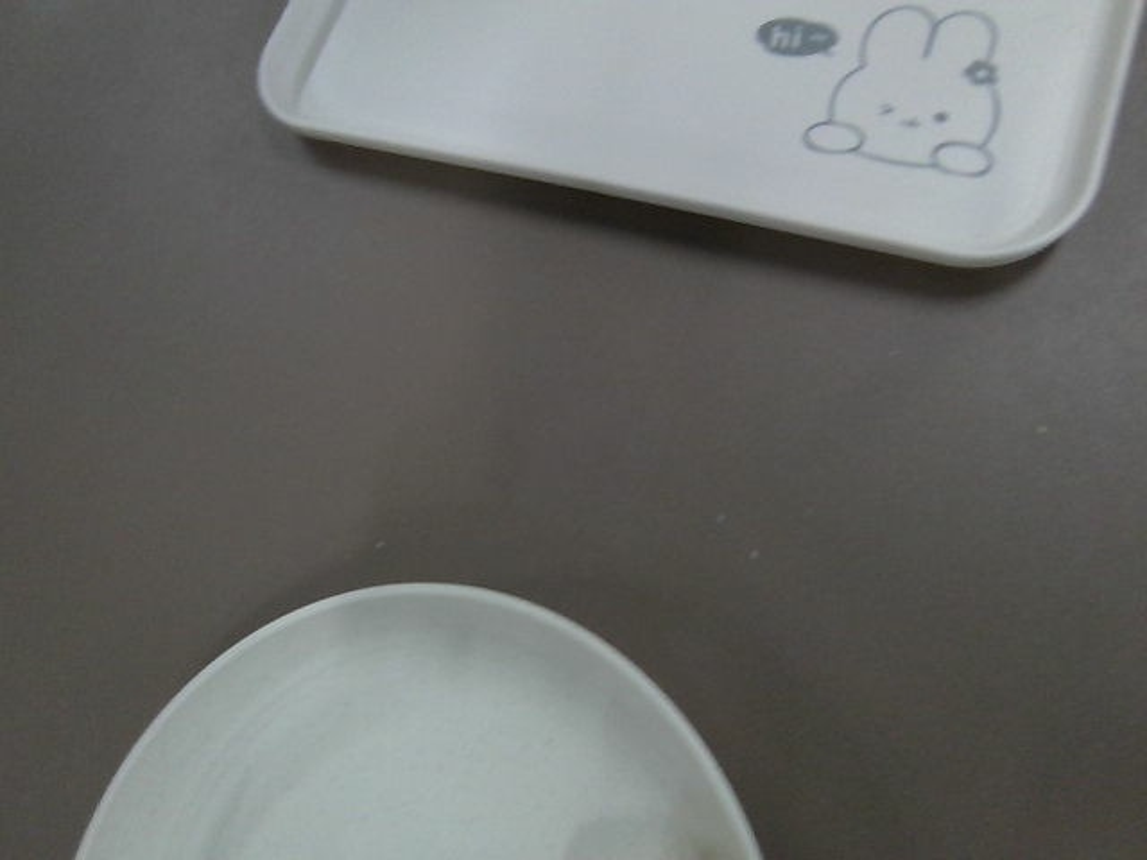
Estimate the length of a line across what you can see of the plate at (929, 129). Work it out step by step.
True size ≈ 30.0 cm
Edge pixels: (303, 132), (1112, 132)
Size in the image = 1112 - 303 = 809 px
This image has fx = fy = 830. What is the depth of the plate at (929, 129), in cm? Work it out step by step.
Distance = focal length * true size / size in the image = 830 * 30.0 / 809 = 30.8 cm
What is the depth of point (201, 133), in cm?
36.1
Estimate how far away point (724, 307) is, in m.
0.283
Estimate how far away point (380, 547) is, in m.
0.283
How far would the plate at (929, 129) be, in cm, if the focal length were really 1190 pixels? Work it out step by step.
Distance = focal length * true size / size in the image = 1190 * 30.0 / 809 = 44.1 cm
